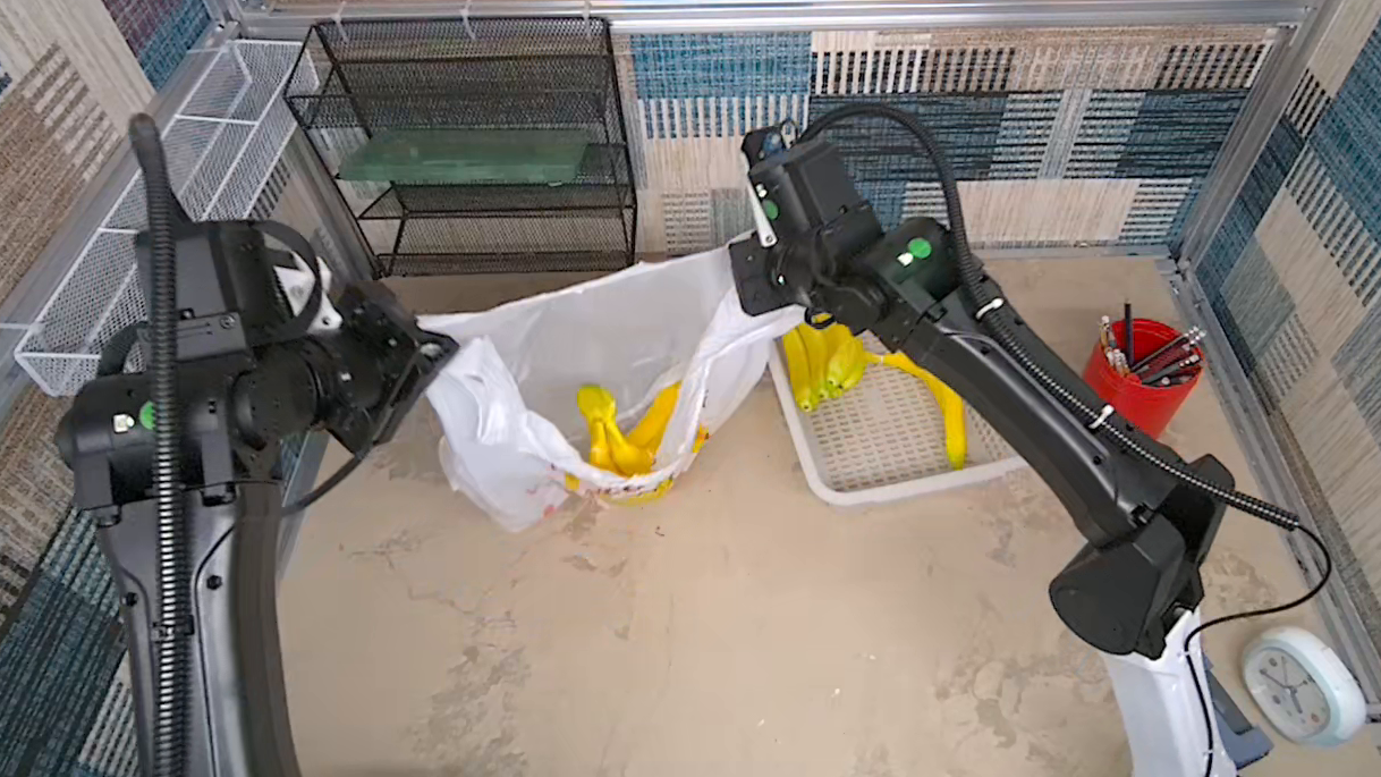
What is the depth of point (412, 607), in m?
0.916
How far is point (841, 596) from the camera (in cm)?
92.0
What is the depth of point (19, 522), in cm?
67.5
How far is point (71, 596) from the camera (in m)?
0.726
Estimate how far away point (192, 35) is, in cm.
90.7
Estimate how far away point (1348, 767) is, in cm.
80.8
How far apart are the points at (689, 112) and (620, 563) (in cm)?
55.9
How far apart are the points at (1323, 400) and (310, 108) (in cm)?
118.8
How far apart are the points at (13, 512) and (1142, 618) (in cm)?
84.5
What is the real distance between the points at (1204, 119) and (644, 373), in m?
0.787
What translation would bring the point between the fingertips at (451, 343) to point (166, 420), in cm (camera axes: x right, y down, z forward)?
-3.9, 3.5, -26.4
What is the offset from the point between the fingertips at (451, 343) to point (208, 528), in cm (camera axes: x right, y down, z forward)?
-1.5, 8.2, -27.2
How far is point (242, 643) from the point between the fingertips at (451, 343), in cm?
30.0
